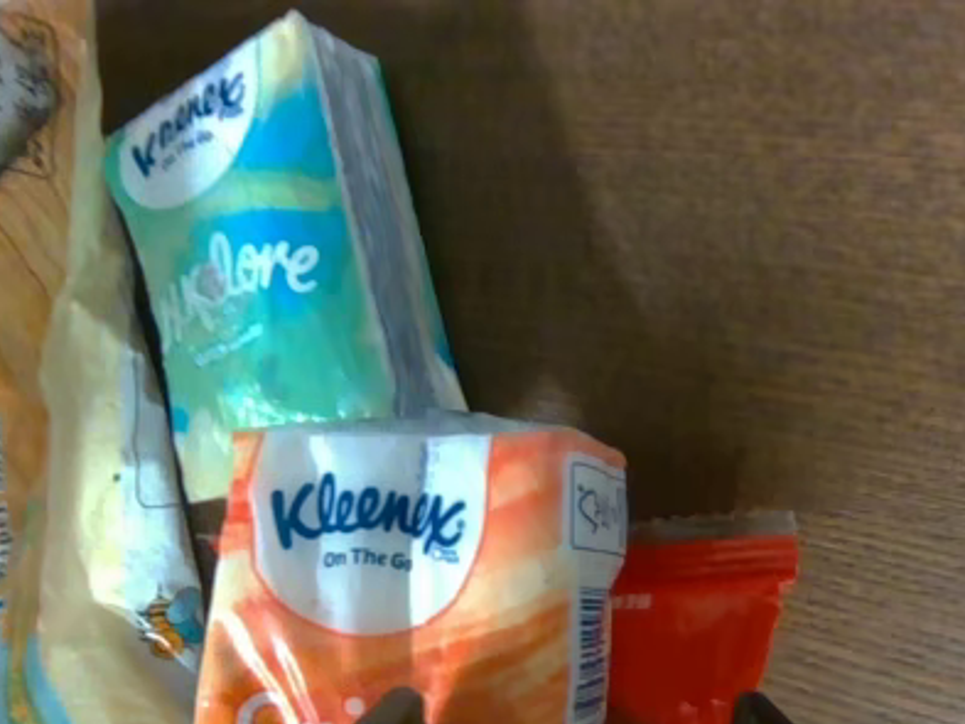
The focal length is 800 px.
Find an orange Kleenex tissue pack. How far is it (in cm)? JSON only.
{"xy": [426, 531], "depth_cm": 9.2}
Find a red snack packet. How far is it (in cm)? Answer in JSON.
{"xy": [705, 577], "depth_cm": 11.4}
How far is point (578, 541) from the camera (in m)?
0.093
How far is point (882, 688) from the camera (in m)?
0.130
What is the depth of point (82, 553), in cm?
15.6
